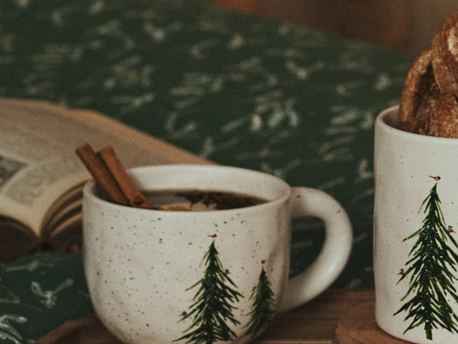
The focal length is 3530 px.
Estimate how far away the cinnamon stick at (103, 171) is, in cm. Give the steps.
Opposite edges: (81, 144), (121, 205)
True size ≈ 3.7 cm
Apparent size = √((121 - 81)² + (205 - 144)²) = 73 px
Depth = focal length × true size / apparent size = 3530 × 3.7 / 73 = 178.9 cm
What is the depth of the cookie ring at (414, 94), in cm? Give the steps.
Opposite edges: (430, 49), (399, 123)
True size ≈ 4.1 cm
Apparent size = √((430 - 399)² + (123 - 49)²) = 80 px
Depth = focal length × true size / apparent size = 3530 × 4.1 / 80 = 180.9 cm
